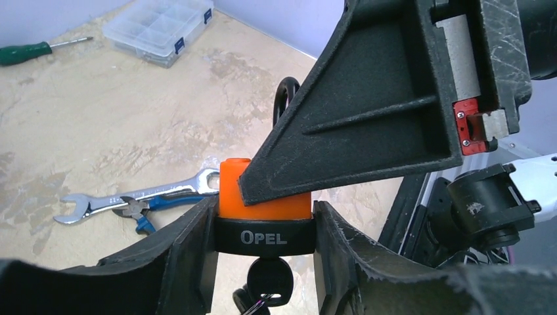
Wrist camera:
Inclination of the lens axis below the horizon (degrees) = 56 deg
